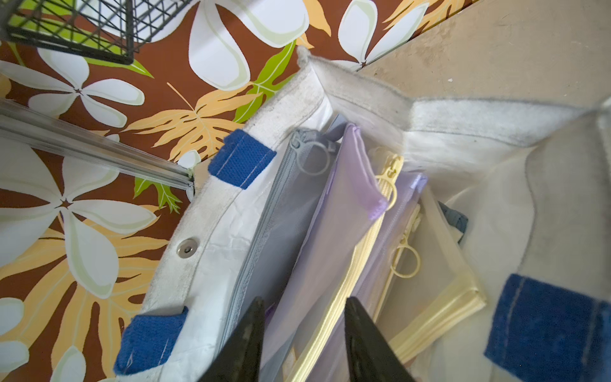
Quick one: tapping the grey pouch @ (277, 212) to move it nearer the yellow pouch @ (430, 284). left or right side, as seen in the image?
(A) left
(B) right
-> (A)
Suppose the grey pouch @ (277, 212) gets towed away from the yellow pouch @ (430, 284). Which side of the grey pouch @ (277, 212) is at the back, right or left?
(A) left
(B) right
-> (B)
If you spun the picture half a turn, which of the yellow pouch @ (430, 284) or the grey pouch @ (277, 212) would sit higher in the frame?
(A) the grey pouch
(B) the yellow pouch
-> (B)
